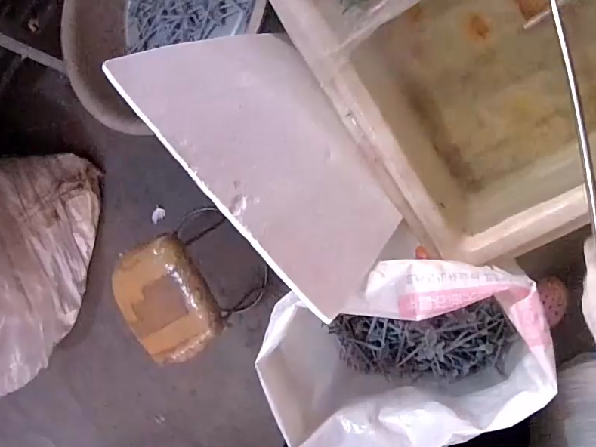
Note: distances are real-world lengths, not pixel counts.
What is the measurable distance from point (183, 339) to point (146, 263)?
0.166m

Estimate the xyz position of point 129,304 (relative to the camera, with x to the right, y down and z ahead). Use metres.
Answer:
(-0.362, 0.161, 0.924)

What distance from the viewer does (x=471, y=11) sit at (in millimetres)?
743

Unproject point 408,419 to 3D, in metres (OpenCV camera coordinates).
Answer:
(0.149, 0.284, 0.616)

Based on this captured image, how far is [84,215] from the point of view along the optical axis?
1.196 meters

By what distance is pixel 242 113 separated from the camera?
23.01 inches

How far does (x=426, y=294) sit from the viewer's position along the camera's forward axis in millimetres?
562

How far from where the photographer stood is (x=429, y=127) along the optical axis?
83.5cm

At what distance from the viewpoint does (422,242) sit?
28.44 inches

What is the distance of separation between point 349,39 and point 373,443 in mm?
591

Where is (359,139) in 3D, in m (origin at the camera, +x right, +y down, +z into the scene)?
(0.092, -0.130, 0.712)

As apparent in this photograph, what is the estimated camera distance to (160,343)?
91.0 cm

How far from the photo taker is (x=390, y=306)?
0.560 meters

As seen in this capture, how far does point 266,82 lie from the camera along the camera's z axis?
26.28 inches
